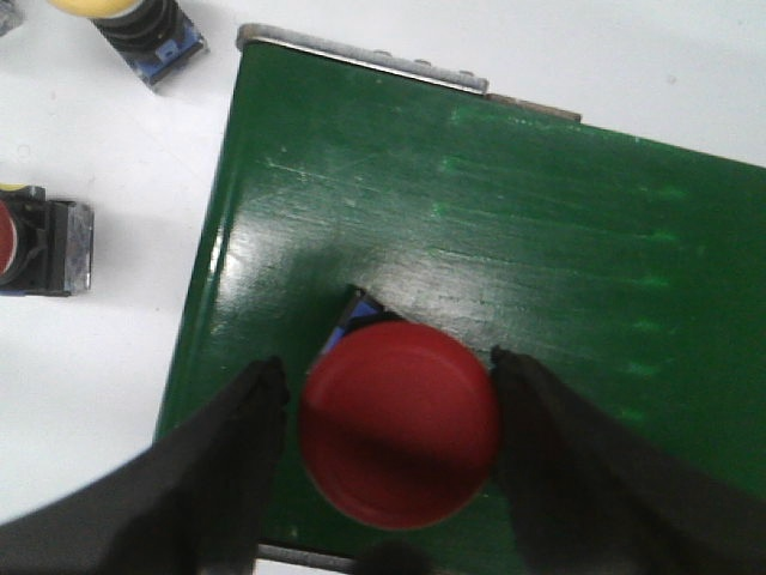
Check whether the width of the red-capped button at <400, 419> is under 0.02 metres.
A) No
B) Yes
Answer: A
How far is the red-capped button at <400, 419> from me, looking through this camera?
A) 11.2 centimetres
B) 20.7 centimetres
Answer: A
